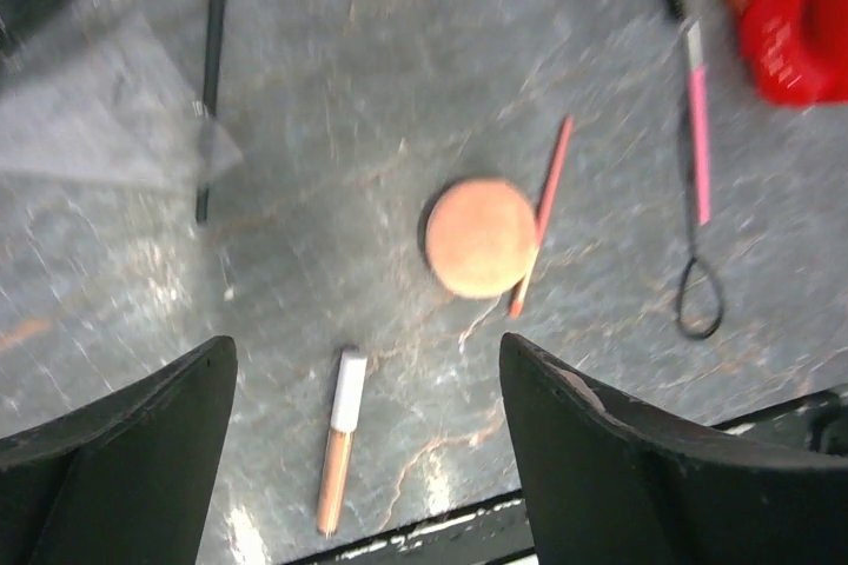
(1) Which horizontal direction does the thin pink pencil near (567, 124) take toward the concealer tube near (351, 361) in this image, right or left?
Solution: Left
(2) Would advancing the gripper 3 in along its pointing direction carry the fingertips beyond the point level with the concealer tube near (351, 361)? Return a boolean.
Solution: True
